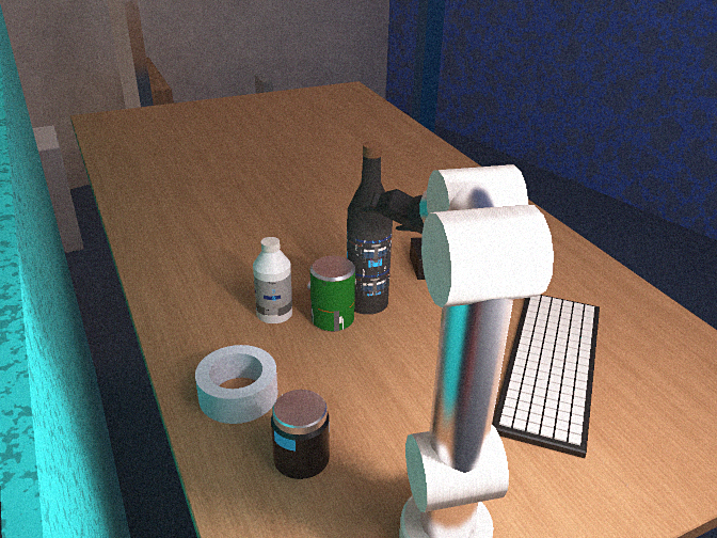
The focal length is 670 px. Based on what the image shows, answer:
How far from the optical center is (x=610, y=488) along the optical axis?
0.865m

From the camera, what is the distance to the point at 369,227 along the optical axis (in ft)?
3.530

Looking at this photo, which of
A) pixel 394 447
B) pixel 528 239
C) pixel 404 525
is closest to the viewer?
pixel 528 239

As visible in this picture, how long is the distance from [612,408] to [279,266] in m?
0.561

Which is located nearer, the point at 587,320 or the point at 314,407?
the point at 314,407

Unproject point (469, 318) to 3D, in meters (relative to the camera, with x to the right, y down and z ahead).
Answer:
(0.098, 0.044, 0.585)

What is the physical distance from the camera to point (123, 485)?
6.594 feet

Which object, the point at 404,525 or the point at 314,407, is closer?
the point at 404,525

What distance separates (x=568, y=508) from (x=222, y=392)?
0.482m

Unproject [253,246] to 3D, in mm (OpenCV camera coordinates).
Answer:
(-212, -46, 1356)

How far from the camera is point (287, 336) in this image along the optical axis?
1.116 meters

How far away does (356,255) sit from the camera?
1.112 metres

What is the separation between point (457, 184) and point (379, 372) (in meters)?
0.424

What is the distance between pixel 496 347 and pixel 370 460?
36.4 centimetres

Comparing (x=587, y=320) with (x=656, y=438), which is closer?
(x=656, y=438)

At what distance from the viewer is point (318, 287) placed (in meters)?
1.083

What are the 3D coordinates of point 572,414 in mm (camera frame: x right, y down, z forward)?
(307, 209, 952)

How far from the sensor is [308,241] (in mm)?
1374

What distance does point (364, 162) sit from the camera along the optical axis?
3.432ft

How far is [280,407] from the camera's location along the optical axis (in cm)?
84.4

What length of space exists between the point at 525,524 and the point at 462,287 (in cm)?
42.2

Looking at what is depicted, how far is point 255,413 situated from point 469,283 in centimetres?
51.1

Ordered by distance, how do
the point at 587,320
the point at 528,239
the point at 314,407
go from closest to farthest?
1. the point at 528,239
2. the point at 314,407
3. the point at 587,320
